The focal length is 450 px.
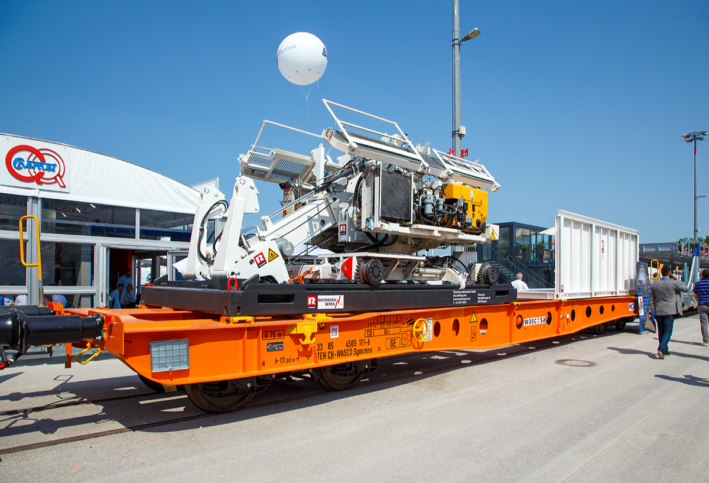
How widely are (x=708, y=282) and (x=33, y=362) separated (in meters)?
14.4

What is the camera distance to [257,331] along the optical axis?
485 cm

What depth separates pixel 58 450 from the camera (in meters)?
4.02

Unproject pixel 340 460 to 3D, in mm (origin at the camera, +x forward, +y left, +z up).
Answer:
(3891, 120, -1898)

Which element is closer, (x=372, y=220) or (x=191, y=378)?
(x=191, y=378)

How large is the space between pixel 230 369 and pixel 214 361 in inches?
8.3

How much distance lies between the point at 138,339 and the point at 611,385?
6.40 meters

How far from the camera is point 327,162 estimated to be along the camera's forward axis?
7984 millimetres

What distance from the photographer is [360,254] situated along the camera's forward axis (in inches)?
253

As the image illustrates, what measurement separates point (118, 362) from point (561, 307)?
9.04 metres

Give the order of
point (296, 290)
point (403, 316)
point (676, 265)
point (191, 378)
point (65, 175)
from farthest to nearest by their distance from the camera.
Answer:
1. point (676, 265)
2. point (65, 175)
3. point (403, 316)
4. point (296, 290)
5. point (191, 378)

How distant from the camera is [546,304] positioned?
9102 millimetres

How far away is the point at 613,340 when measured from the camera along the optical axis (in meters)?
11.2

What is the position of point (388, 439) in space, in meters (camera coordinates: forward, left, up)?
(4.40, -0.33, -1.94)

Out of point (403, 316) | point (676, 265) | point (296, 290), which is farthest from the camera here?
point (676, 265)

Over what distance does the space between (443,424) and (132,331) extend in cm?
327

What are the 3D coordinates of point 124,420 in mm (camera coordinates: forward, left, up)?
(4945, 2533, -1964)

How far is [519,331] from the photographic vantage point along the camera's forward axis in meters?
8.41

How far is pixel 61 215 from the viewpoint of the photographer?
10.5 metres

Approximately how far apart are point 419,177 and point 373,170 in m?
1.09

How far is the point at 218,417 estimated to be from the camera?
16.5 feet

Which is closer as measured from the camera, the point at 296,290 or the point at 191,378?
the point at 191,378

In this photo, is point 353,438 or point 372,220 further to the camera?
point 372,220
